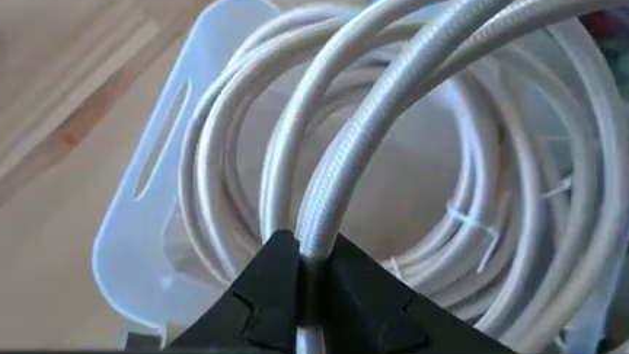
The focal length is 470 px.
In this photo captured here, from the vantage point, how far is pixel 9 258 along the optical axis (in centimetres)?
24.4

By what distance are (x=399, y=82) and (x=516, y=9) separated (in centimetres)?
2.8

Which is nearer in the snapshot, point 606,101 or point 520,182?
point 606,101

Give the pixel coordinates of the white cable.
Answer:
[402, 98]

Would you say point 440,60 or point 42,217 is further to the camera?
point 42,217

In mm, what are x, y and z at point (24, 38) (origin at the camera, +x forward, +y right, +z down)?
(257, -170, -81)

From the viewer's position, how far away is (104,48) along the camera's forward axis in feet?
0.867

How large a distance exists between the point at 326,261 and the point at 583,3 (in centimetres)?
7.0

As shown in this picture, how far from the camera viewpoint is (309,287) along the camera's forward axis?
0.091m

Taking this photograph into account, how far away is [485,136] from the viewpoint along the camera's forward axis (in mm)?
164

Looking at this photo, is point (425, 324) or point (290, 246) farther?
point (290, 246)

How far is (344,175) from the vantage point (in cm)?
9.3

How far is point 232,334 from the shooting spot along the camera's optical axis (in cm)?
6.0

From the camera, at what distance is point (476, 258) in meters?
0.162

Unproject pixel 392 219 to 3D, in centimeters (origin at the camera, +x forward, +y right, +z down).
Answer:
(28.3, 4.4, 2.5)

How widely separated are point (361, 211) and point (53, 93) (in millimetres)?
192

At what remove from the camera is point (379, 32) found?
0.371 feet

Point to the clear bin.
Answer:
(155,200)

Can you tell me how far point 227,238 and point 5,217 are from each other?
0.184m
